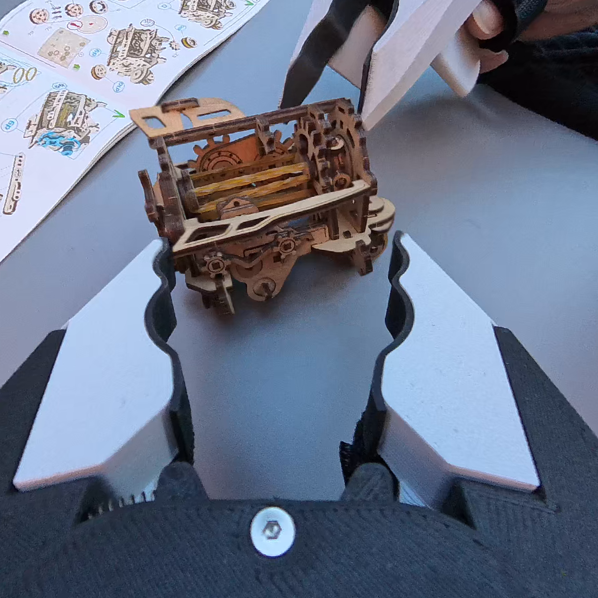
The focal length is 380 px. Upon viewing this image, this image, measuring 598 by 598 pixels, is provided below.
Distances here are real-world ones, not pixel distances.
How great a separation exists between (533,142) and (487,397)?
0.747 ft

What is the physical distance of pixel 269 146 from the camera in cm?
14.2

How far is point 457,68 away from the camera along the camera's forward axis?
0.514 ft

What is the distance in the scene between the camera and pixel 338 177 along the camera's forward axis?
0.14m

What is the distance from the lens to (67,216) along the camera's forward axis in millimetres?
199

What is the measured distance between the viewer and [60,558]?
0.05 meters

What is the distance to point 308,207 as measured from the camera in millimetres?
129

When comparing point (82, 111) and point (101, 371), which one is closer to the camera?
point (101, 371)

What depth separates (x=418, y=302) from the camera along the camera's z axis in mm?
98

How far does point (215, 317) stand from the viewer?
0.18 meters

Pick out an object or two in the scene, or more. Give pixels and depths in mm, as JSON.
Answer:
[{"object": "open instruction booklet", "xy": [39, 91], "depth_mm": 221}, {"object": "grey table", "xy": [517, 258], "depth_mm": 205}, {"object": "wooden model", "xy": [258, 203], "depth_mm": 141}]

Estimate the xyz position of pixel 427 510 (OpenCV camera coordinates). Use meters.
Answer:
(0.018, 0.029, 0.055)

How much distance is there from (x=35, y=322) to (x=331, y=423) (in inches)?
5.78

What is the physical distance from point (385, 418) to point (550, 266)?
7.14 inches

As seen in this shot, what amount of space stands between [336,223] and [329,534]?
11.1 cm

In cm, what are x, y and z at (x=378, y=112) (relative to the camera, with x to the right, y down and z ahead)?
(3.0, -7.2, 14.0)
